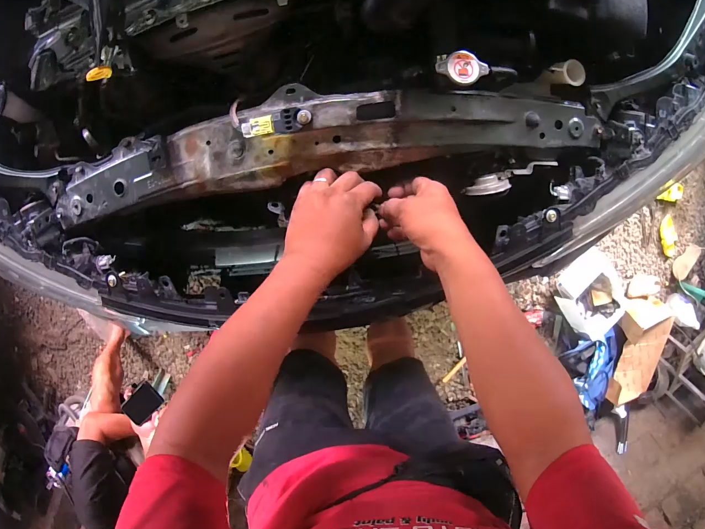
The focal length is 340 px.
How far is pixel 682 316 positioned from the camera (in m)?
1.173

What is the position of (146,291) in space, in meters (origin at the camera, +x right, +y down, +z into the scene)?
(-0.303, 0.034, 0.430)

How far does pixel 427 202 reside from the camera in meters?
0.374

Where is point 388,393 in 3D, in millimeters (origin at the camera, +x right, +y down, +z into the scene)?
(71, 270, 675)

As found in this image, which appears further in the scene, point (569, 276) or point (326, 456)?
point (569, 276)

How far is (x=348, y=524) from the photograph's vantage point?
0.223 metres

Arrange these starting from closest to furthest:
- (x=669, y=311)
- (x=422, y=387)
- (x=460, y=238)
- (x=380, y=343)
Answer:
(x=460, y=238)
(x=422, y=387)
(x=380, y=343)
(x=669, y=311)

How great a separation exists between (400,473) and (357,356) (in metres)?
1.035

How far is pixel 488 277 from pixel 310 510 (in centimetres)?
32.7

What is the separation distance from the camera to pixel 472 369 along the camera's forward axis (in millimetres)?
336

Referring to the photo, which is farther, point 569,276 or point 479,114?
point 569,276

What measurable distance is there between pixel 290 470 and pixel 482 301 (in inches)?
15.25

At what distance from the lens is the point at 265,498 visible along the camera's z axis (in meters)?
0.432

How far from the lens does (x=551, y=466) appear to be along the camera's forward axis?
0.769ft

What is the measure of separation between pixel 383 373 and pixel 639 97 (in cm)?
75.9

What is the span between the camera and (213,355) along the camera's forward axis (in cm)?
30.4

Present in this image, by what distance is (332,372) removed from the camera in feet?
2.295

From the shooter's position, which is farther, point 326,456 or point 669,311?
point 669,311

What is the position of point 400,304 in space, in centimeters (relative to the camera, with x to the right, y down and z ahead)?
(6.6, 5.5, 46.6)

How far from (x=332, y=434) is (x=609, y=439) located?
1774mm

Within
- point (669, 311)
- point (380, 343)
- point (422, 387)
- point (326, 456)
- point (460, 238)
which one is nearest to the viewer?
point (460, 238)

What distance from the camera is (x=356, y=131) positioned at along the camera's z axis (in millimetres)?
391

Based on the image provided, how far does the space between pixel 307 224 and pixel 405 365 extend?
466 mm
